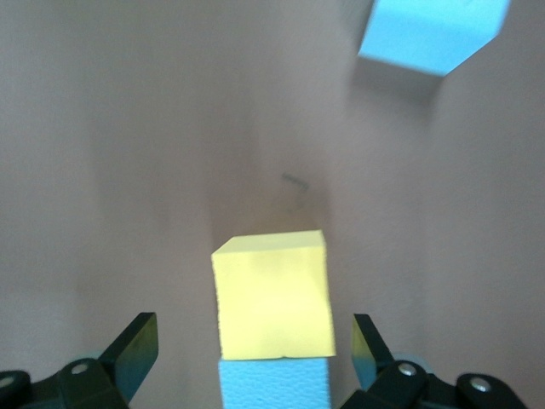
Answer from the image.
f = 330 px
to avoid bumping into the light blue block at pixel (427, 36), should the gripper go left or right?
left
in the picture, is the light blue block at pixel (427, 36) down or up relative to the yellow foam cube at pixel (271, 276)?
up
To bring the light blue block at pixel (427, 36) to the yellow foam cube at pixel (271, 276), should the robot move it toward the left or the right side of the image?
left
